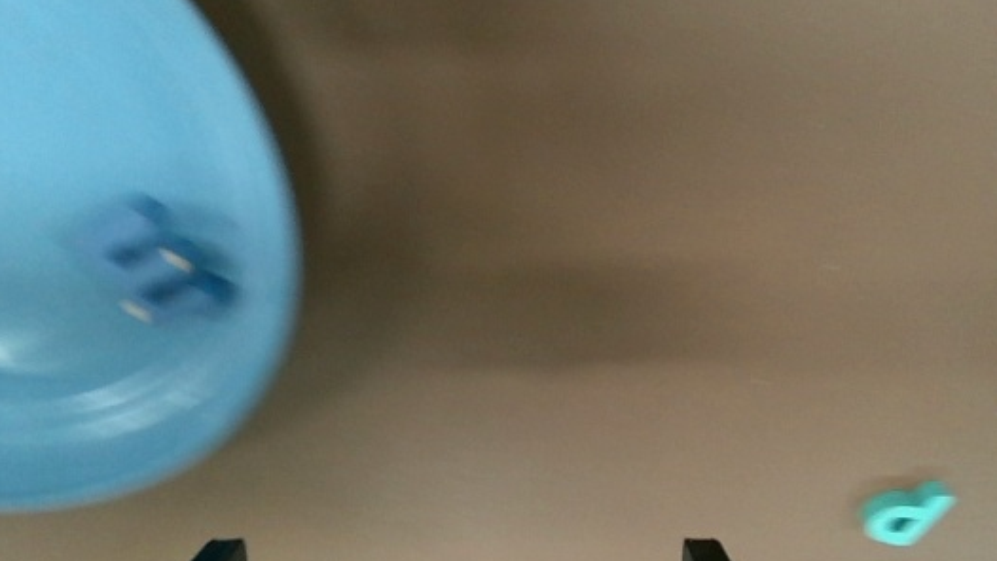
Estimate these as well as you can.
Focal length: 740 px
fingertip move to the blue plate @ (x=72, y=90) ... Left by 99 millimeters; up by 107 millimeters; forward by 26 millimeters
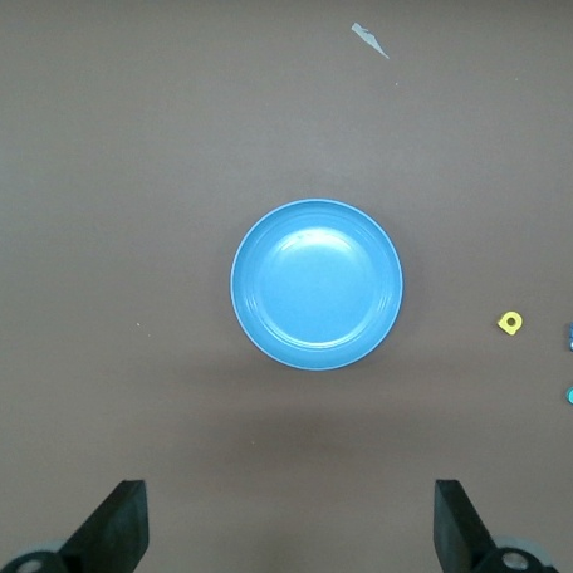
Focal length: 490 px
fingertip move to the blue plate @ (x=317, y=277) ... Right by 3 millimeters; up by 61 millimeters; forward by 420 millimeters
